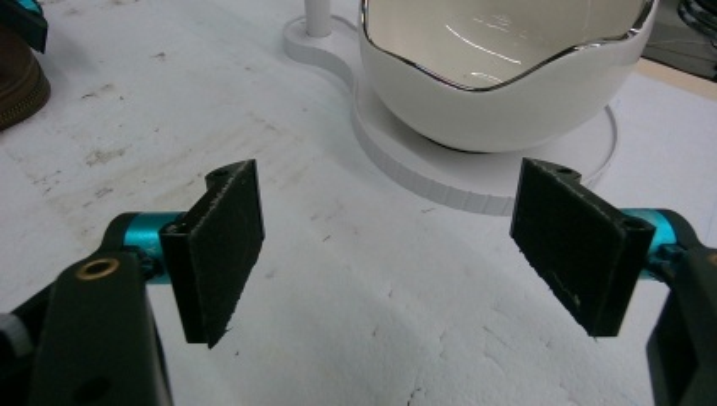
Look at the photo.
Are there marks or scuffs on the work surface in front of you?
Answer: Yes, there are.
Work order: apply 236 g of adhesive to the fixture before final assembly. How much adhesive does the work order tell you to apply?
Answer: The work order calls for 236 g of adhesive.
Can you measure the white base plate seen at (440, 170) to the point at (376, 178)?
Answer: roughly 3.6 centimetres
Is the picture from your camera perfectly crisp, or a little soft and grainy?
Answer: A little soft and grainy.
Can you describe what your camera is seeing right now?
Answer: I see a scuffed white work surface with my two black gripper pads open in the foreground. Beyond them, a glossy white bowl with a wavy, silvery rim rests on a white base with a post rising from it. Some dark items are partly visible at the upper edges of the view.
In the actual world, the point at (220, 332) is how far from the point at (418, 246)?
Answer: I get 11.8 centimetres.
